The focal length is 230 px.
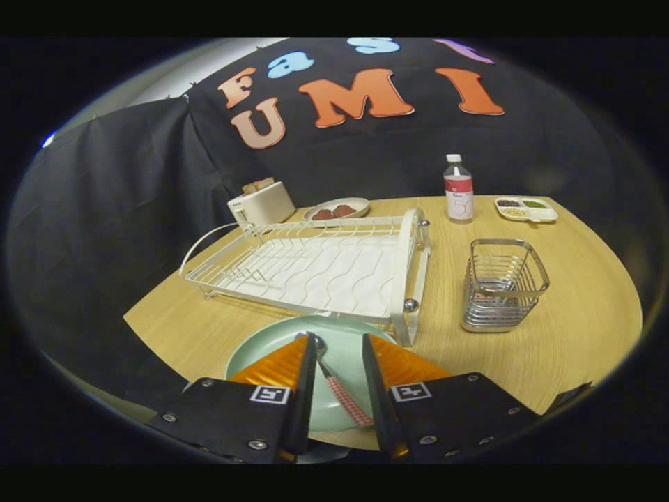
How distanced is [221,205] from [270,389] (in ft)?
3.788

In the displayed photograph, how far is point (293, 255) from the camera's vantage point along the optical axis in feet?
1.646

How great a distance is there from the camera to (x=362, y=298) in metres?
0.332

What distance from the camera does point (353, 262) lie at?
0.413 meters

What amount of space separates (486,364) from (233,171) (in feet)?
3.841

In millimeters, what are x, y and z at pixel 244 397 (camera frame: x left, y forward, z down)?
(33, 63, 61)

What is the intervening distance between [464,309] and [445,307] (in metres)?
0.036

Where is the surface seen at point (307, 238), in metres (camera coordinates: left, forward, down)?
(0.067, 0.572, -0.038)

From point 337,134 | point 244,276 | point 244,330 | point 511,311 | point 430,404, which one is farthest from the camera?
point 337,134

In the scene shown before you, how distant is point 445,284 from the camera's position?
1.026 ft

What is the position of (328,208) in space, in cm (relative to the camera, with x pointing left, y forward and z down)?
(1.8, 70.2, -15.1)

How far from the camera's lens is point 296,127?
0.698 meters

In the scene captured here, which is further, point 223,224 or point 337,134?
point 223,224

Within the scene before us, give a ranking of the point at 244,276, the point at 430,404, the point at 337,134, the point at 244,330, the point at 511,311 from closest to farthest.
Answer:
1. the point at 430,404
2. the point at 511,311
3. the point at 244,330
4. the point at 244,276
5. the point at 337,134

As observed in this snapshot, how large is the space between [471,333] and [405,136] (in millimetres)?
609

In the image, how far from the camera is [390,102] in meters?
0.522

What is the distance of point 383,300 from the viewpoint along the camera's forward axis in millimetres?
316

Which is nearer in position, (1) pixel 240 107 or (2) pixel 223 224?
(1) pixel 240 107

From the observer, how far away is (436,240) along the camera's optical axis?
41.8 cm

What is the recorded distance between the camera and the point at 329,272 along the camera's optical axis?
0.410m

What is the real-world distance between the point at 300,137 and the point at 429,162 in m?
0.450

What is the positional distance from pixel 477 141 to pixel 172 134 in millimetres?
1341

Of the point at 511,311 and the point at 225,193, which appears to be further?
the point at 225,193
